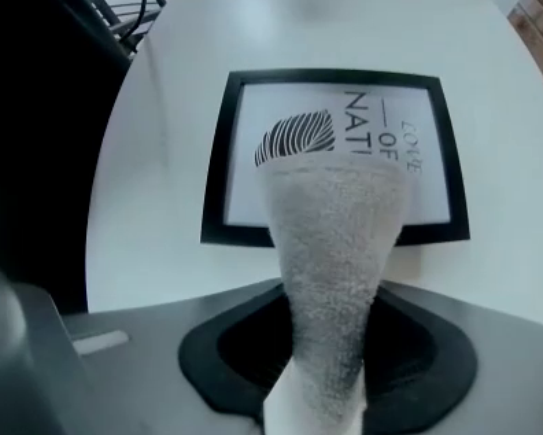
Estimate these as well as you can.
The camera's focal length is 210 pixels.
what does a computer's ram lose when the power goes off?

the data stored in it

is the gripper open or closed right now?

it looks closed around the cloth.

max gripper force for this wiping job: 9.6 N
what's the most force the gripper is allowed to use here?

the gripper force limit is 9.6 N.

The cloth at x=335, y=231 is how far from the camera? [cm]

8.2

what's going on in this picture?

a gripper is holding a light grey fuzzy cloth over a white surface with a black-framed print lying on it.

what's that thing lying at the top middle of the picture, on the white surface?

it's a black-framed print with some lettering and a striped leaf design.

